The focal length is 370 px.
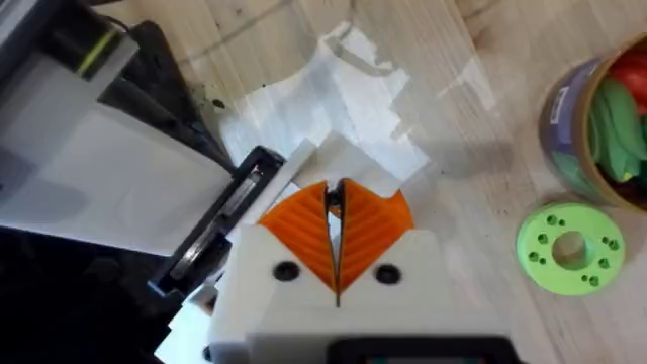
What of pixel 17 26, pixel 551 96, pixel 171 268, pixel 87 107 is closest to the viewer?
pixel 17 26

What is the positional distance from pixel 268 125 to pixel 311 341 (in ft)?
1.04

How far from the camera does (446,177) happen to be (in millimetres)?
374

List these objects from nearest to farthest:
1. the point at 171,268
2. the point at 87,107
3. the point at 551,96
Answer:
the point at 87,107, the point at 171,268, the point at 551,96

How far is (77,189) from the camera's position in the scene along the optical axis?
142mm

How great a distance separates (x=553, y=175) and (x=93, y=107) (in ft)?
1.25

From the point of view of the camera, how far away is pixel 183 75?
0.41 metres

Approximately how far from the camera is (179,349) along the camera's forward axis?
0.22 m

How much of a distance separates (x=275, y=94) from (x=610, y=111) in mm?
292

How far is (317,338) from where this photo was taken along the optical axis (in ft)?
0.34

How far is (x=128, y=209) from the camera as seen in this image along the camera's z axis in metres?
0.16

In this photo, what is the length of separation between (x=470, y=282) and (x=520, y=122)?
0.17m

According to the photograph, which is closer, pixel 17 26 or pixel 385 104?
pixel 17 26

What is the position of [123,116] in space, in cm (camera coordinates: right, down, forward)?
(-7.9, -2.3, 14.3)

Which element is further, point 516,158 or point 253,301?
point 516,158

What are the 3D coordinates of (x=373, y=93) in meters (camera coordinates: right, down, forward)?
(0.047, -0.085, 0.377)

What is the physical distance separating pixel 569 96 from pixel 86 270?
180.5 centimetres

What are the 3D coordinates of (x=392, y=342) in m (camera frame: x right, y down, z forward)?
(0.018, 0.045, 0.100)

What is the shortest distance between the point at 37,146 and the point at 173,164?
0.05 m

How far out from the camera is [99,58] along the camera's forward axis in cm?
12.0

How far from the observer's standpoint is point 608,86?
10.94 inches

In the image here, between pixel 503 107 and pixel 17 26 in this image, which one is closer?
pixel 17 26

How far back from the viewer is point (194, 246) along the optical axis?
0.664 ft
